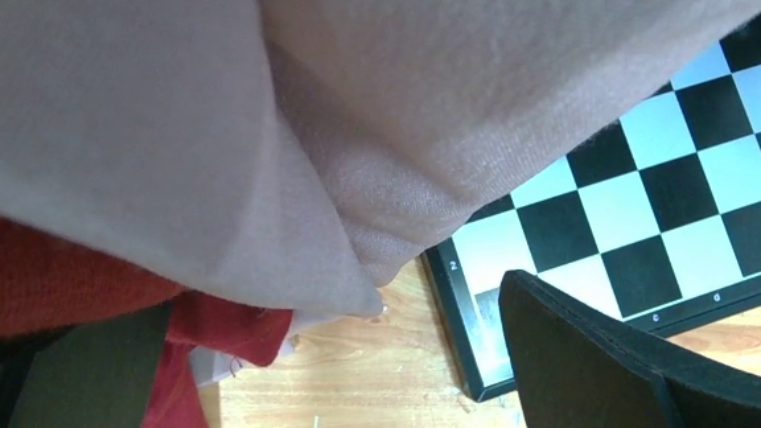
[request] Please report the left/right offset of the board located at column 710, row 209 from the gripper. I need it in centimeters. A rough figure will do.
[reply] Around 18 cm right.
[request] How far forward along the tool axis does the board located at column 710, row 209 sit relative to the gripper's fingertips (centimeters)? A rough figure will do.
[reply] Around 9 cm to go.
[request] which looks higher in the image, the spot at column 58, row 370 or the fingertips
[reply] In the image, the fingertips appear higher than the spot at column 58, row 370.
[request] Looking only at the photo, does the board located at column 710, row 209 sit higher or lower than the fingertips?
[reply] The board located at column 710, row 209 is higher in the photo.
